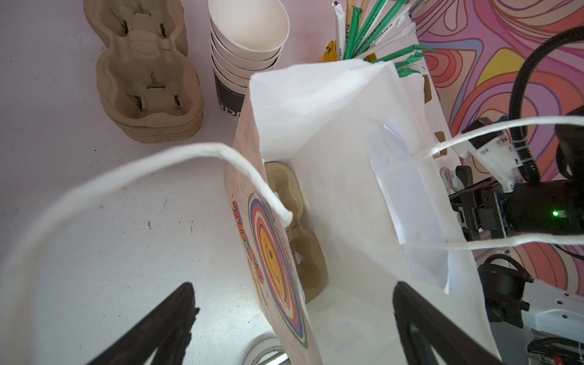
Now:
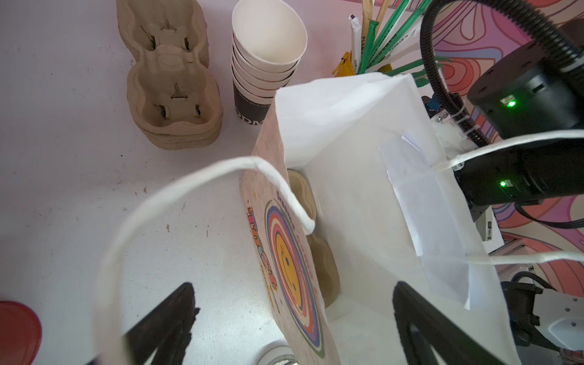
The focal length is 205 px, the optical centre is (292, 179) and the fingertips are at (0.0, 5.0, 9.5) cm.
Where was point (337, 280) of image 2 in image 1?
[325, 270]
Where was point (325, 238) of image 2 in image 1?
[312, 230]
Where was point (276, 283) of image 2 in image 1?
[263, 277]
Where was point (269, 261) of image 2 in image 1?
[255, 255]
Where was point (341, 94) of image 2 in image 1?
[321, 81]
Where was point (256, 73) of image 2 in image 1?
[237, 61]
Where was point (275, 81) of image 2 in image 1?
[257, 70]
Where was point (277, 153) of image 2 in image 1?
[254, 143]
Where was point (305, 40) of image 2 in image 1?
[287, 27]
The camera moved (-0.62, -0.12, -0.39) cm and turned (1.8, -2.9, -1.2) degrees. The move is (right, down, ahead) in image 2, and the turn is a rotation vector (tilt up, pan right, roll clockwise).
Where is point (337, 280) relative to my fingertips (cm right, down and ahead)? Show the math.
Same point in image 1: (325, 270)
Lens distortion: small
With the camera's turn undone = (325, 270) rotated by (-1.8, 2.9, 1.2) degrees = (334, 280)
Shift in x = 334 - 337 = -3 px, too small to triangulate
Depth by eye ≈ 33.0 cm
Right of the camera ≈ 7.2 cm
Down from the camera ≈ 15.2 cm
From the fingertips = (right, down, depth) - fingertips = (7.2, 15.2, 33.0) - (0.0, 5.0, 9.5) = (7.2, 10.2, 23.5) cm
Between the fingers? no
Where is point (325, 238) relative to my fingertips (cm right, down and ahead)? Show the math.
Same point in image 1: (312, 230)
Lens distortion: small
With the camera's turn undone = (312, 230) rotated by (-1.8, 2.9, 1.2) degrees = (322, 238)
Shift in x = 322 - 325 = -3 px, too small to triangulate
Depth by eye ≈ 34.7 cm
Right of the camera ≈ 5.5 cm
Down from the camera ≈ 9.4 cm
From the fingertips = (right, down, depth) - fingertips = (5.5, 9.4, 34.7) - (0.0, 5.0, 9.5) = (5.5, 4.4, 25.2) cm
Between the fingers? no
